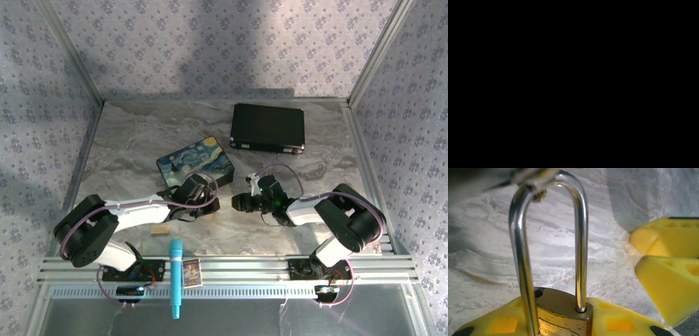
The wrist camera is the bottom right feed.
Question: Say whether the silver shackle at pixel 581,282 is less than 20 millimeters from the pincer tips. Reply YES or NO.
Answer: NO

